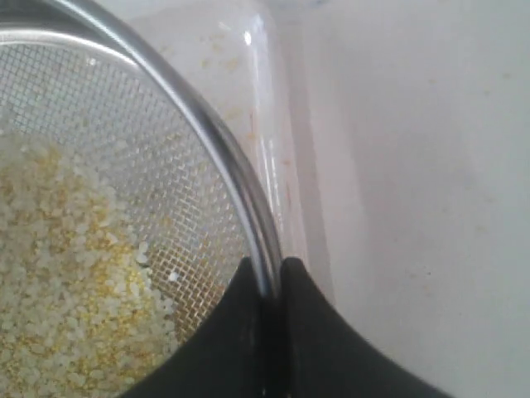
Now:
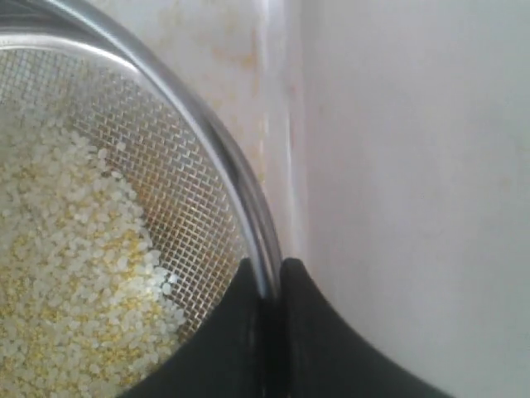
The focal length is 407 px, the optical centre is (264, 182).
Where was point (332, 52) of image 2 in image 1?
[331, 108]
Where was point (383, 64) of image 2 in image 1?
[376, 117]
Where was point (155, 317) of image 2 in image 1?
hidden
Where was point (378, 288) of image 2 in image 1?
[385, 319]
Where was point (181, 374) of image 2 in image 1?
on the gripper
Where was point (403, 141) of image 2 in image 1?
[399, 184]
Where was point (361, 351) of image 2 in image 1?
on the gripper
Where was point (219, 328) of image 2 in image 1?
on the gripper
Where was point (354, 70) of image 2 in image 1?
[351, 123]
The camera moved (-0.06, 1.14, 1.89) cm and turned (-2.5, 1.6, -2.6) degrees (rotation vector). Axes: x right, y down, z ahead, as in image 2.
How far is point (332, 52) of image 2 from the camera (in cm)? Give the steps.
Same point in image 1: (331, 108)
Lens distortion: small
Without the rotation = (331, 108) rotated by (2.5, -1.6, 2.6) degrees = (324, 93)
Shift in y = 93 − 52 = 41 px
Pixels from centre = 93 − 182 = -89 px
Depth = (focal length × move down − pixels from centre × move ahead) ÷ shift = (407 × 1.14 − (-89) × 1.89) ÷ 41 = (463.98 − (-168.21)) ÷ 41 = 632.19 ÷ 41 = 15.4 cm
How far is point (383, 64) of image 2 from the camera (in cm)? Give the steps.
Same point in image 1: (376, 117)
Lens distortion: small
Without the rotation = (376, 117) rotated by (2.5, -1.6, 2.6) degrees = (368, 104)
Shift in y = 104 − 64 = 40 px
Pixels from centre = 104 − 182 = -78 px
Depth = (focal length × move down − pixels from centre × move ahead) ÷ shift = (407 × 1.14 − (-78) × 1.89) ÷ 40 = (463.98 − (-147.42)) ÷ 40 = 611.4 ÷ 40 = 15.3 cm
